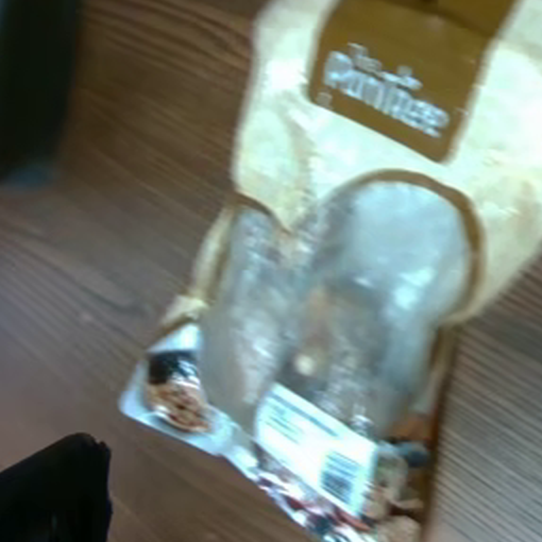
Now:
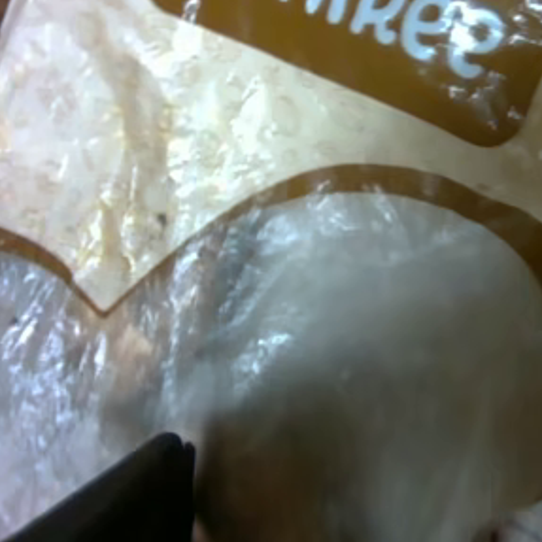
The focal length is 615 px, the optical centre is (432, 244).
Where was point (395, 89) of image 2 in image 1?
[406, 139]
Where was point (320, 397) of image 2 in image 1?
[375, 265]
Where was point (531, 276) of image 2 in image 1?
[459, 216]
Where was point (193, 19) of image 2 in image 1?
[325, 107]
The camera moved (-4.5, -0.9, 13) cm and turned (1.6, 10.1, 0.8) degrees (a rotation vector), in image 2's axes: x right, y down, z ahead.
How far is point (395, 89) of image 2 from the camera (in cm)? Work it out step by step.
Same point in image 1: (406, 139)
Lens distortion: small
Without the rotation = (406, 139) rotated by (-1.6, -10.1, -0.8) degrees = (294, 156)
Parallax in x = 294 − 395 = -101 px
Pixels from centre = 294 − 432 = -138 px
Depth = (focal length × move right − pixels from centre × move ahead) / parallax = (615 × (-4.5) − (-138) × 13) / (-101) = (-2767.5 − (-1794)) / (-101) = -973.5 / (-101) = 9.6 cm
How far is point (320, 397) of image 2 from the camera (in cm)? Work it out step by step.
Same point in image 1: (375, 265)
Lens distortion: small
Without the rotation = (375, 265) rotated by (-1.6, -10.1, -0.8) degrees = (263, 285)
Parallax in y = 285 − 397 = -112 px
Pixels from centre = 285 − 244 = 41 px
Depth = (focal length × move down − pixels from centre × move ahead) / parallax = (615 × (-0.9) − 41 × 13) / (-112) = (-553.5 − 533) / (-112) = -1086.5 / (-112) = 9.7 cm
